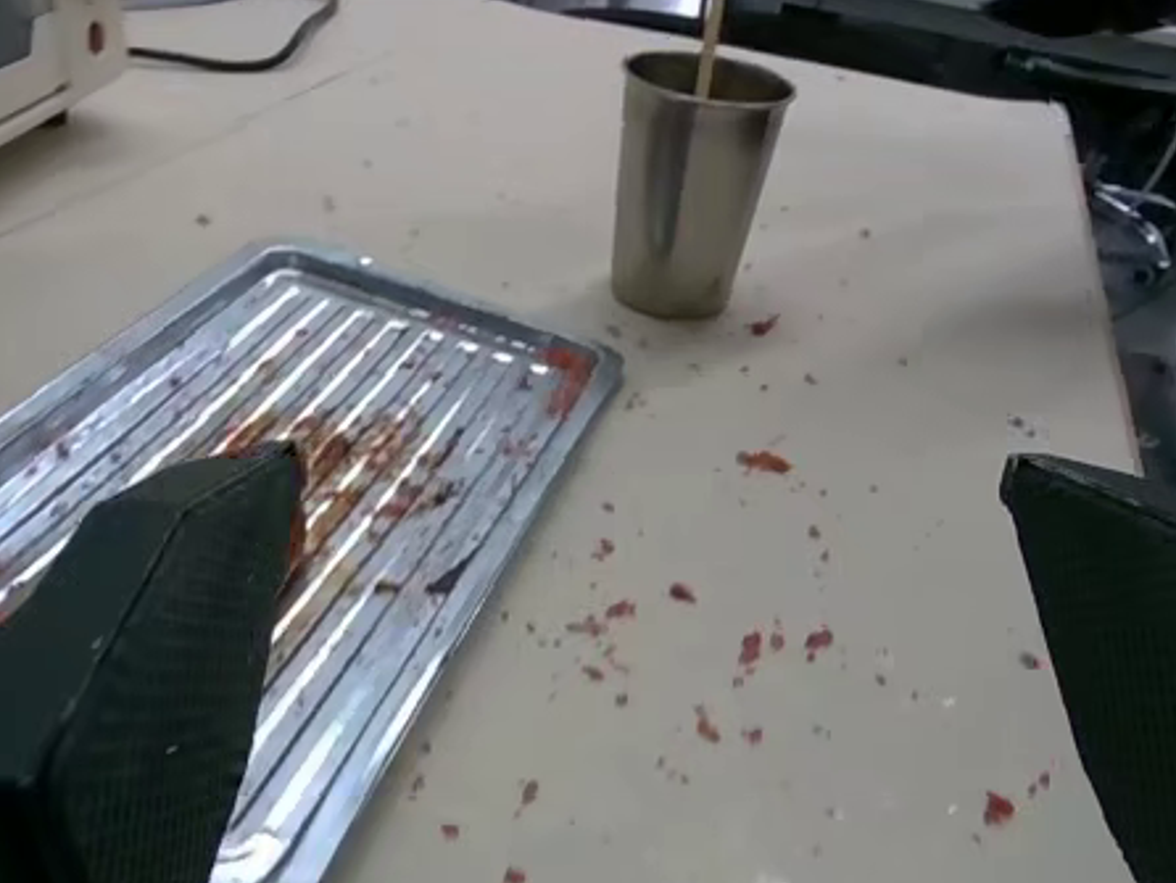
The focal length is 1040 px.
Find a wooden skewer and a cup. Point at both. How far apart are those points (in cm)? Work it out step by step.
Wooden skewer: pixel (705, 67), depth ~ 38.7 cm
Cup: pixel (694, 154), depth ~ 36.3 cm
Difference across the image ~ 4.0 cm
Depth difference = 38.7 - 36.3 = 2.4 cm
Distance = sqrt(difference across the image**2 + depth difference**2) = sqrt(4.0**2 + 2.4**2) = 4.7 cm
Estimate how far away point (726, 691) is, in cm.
25.2
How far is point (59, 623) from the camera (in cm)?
6.6
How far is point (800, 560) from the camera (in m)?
0.294
